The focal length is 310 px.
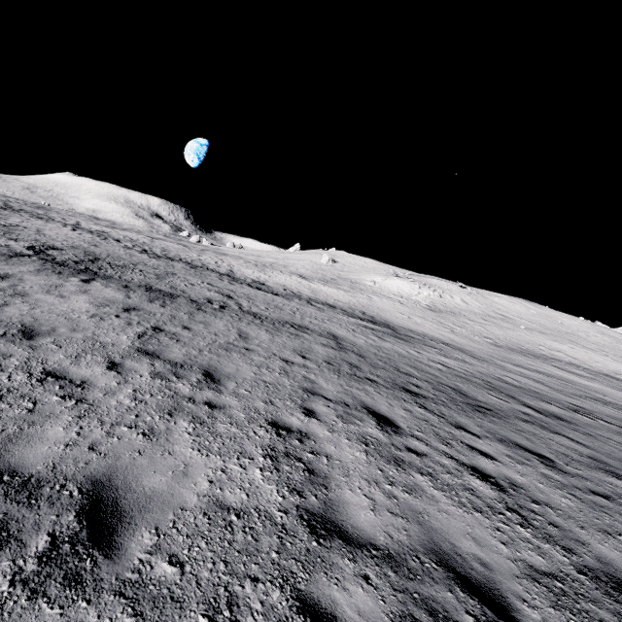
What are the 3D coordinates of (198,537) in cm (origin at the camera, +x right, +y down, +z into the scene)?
(-116, 234, 321)

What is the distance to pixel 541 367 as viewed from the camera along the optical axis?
26188 mm

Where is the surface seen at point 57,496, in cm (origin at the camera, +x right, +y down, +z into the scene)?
(-265, 194, 326)

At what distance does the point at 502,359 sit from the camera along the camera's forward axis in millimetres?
25281

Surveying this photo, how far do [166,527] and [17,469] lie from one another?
1.84m

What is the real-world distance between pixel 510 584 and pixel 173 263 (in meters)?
30.7

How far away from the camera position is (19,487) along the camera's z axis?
3.25 meters

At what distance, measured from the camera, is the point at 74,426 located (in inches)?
172

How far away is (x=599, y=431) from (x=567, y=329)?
48981 mm

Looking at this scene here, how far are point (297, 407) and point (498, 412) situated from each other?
305 inches

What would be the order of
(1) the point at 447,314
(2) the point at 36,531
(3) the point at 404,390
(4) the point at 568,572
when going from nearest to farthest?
(2) the point at 36,531
(4) the point at 568,572
(3) the point at 404,390
(1) the point at 447,314

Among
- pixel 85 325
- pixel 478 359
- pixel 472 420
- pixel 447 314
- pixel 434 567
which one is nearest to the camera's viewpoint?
pixel 434 567

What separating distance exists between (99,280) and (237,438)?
12678 millimetres

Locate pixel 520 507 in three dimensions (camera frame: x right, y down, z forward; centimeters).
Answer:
(358, 336, 531)

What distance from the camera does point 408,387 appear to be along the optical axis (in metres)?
10.7

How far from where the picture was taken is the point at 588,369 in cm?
3073

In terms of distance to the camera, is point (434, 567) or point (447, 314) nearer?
point (434, 567)

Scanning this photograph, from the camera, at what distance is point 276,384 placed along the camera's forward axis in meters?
7.79

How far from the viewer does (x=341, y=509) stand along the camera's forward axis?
13.6 ft

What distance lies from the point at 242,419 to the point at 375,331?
16.6 m

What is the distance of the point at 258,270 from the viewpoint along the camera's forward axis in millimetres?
44812

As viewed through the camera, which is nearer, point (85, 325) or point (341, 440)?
point (341, 440)

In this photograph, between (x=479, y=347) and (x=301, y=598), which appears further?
(x=479, y=347)
